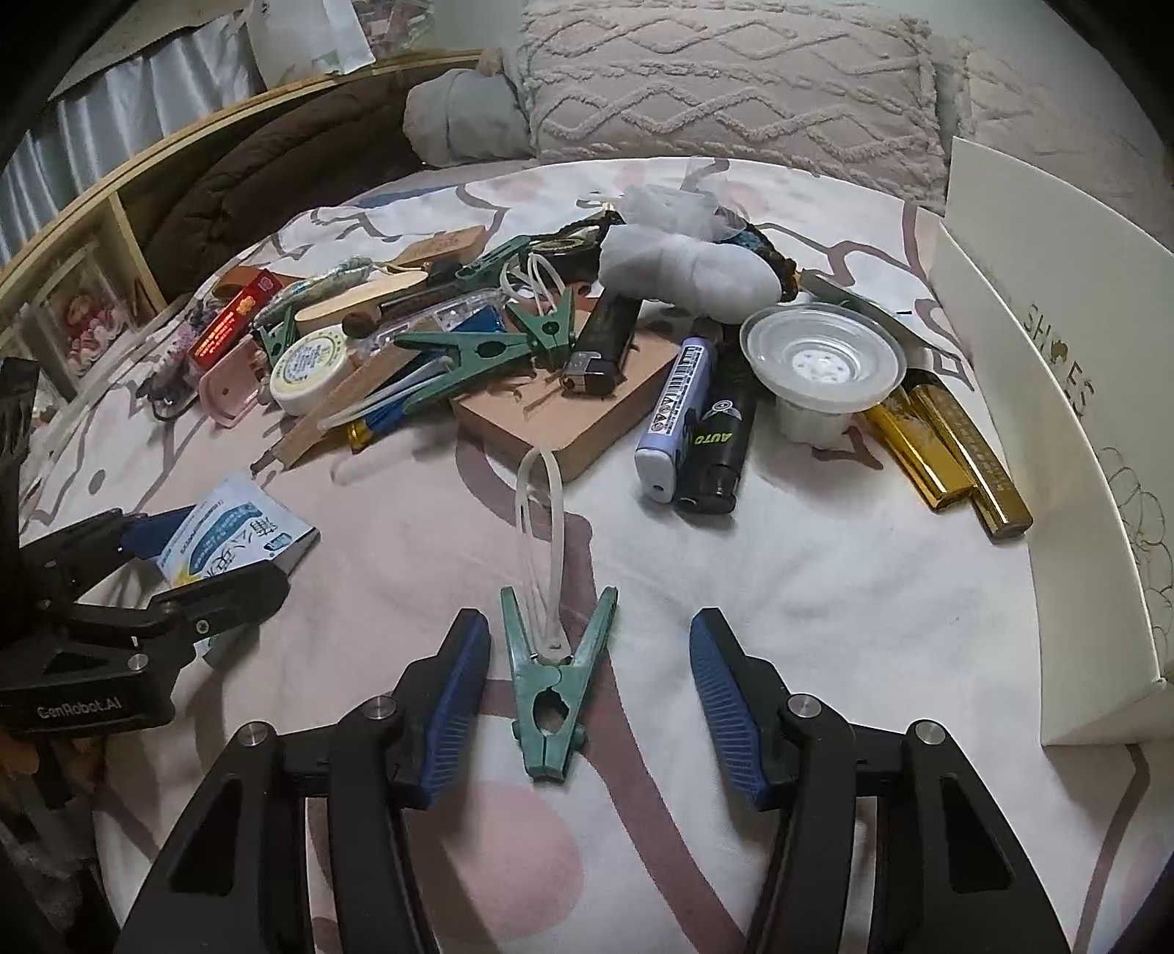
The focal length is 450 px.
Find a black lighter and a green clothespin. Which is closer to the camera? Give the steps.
Black lighter: at (711, 472), depth: about 12.9 cm
Green clothespin: at (560, 687), depth: about 9.8 cm
Depths: 9.8 < 12.9
Closer to the camera: green clothespin
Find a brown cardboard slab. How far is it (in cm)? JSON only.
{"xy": [523, 412], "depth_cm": 14.8}
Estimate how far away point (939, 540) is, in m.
0.110
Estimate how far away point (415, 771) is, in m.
0.062
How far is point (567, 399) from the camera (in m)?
0.149
